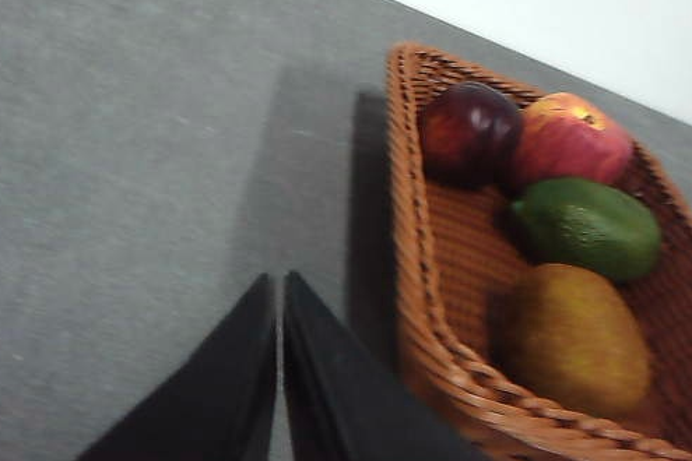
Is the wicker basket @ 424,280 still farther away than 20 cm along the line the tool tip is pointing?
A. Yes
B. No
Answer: B. No
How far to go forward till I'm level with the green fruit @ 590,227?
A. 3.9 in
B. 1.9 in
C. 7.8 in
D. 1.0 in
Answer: C. 7.8 in
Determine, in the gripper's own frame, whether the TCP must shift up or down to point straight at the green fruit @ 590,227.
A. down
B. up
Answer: A. down
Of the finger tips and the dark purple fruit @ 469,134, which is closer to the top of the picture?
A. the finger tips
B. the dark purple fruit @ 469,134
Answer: B. the dark purple fruit @ 469,134
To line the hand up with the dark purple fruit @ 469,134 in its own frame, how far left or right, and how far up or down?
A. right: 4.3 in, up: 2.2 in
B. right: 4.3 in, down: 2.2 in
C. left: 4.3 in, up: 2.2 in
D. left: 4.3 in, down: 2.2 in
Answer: B. right: 4.3 in, down: 2.2 in
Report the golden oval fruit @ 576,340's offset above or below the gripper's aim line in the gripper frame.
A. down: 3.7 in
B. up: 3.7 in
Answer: A. down: 3.7 in
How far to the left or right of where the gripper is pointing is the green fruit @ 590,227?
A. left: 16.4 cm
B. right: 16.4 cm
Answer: B. right: 16.4 cm
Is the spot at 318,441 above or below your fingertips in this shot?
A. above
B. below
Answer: B. below
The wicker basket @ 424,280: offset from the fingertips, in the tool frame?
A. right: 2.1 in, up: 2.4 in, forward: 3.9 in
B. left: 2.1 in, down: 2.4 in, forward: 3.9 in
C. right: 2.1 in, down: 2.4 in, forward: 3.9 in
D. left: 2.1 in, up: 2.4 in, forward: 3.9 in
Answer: C. right: 2.1 in, down: 2.4 in, forward: 3.9 in
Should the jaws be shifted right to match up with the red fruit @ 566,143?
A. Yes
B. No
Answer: A. Yes
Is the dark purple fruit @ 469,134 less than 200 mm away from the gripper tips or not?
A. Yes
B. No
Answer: B. No
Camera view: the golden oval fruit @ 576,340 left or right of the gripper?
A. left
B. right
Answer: B. right
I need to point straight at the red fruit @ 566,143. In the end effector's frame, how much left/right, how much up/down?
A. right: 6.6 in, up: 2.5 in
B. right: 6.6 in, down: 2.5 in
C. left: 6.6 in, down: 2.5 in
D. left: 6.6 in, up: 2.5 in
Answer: B. right: 6.6 in, down: 2.5 in
